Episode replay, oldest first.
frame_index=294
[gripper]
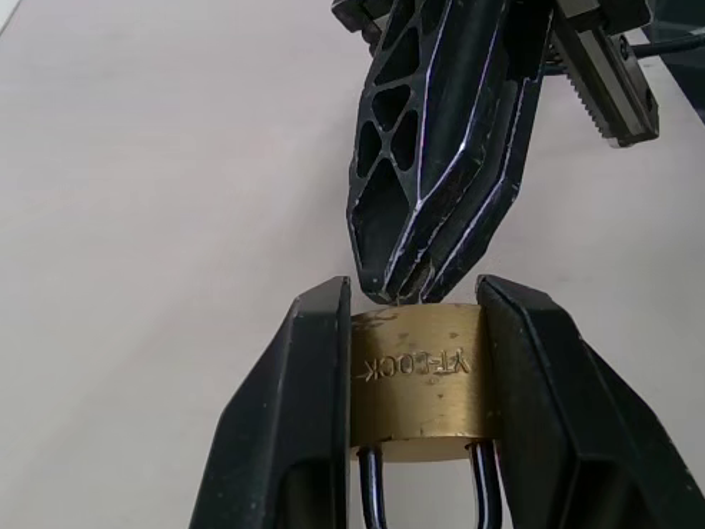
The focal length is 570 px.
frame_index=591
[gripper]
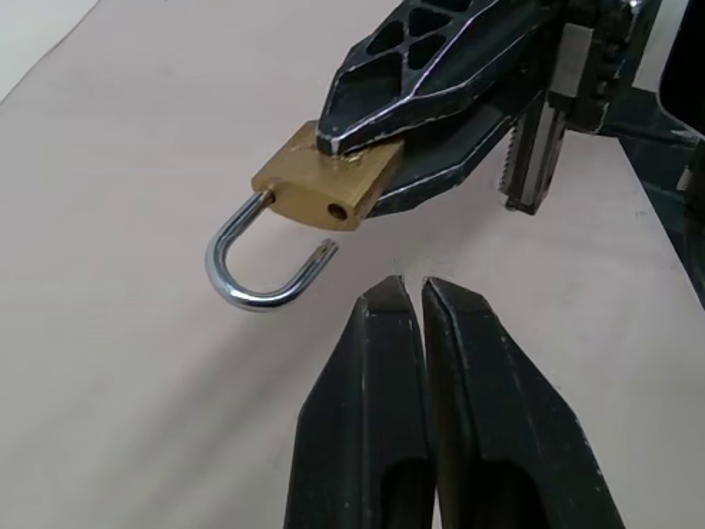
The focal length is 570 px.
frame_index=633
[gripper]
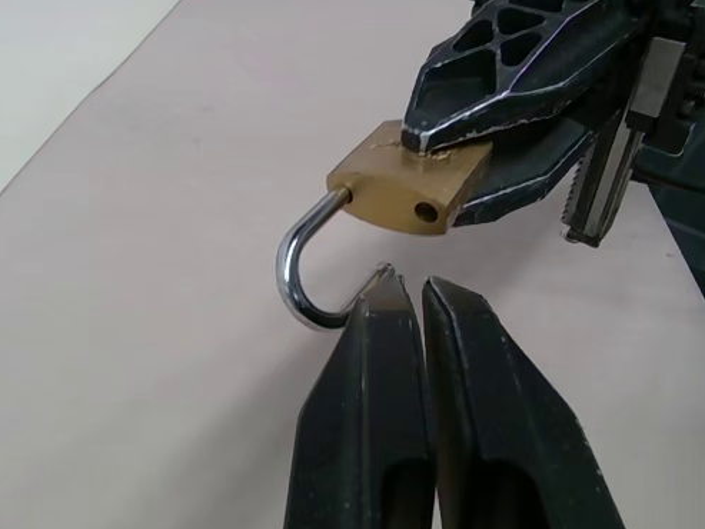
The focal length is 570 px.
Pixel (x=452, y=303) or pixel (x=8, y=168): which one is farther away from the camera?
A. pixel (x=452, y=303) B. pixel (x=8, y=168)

B.

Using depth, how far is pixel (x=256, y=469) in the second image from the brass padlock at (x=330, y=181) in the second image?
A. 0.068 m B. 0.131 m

B.

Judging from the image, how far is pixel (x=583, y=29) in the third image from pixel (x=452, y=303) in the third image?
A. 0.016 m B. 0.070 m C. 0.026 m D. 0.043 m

B.

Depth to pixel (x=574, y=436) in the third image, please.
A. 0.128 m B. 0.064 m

B.

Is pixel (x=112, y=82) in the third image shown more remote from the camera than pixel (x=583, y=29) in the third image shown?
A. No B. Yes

B.

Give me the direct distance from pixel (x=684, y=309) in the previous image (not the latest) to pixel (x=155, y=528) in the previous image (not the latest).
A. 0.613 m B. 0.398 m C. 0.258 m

C.

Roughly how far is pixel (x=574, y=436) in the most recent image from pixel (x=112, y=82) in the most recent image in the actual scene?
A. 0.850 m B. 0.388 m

B.

